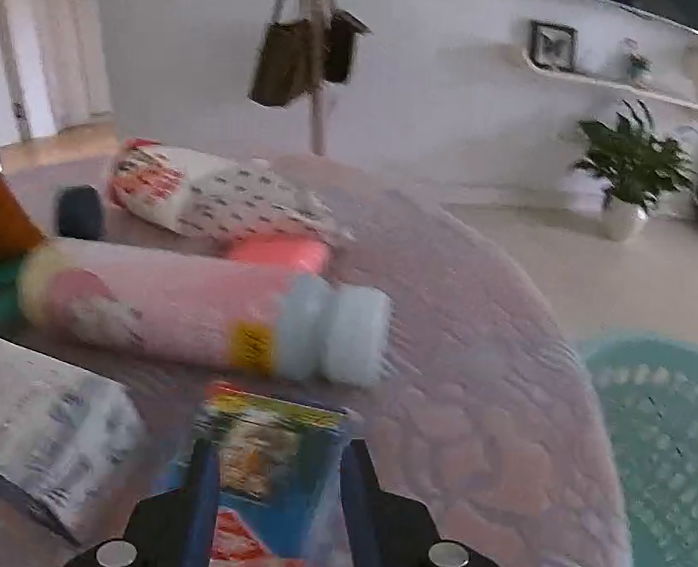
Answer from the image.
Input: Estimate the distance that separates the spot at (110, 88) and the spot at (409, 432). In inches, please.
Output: About 68.9 inches
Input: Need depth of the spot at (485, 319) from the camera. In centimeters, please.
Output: About 25.4 centimeters
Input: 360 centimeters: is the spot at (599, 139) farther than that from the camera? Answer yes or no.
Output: No
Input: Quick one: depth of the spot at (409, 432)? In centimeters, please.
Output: About 19.8 centimeters
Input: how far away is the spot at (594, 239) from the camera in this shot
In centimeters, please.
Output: About 184.3 centimeters
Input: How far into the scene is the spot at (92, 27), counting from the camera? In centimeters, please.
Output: About 264.7 centimeters
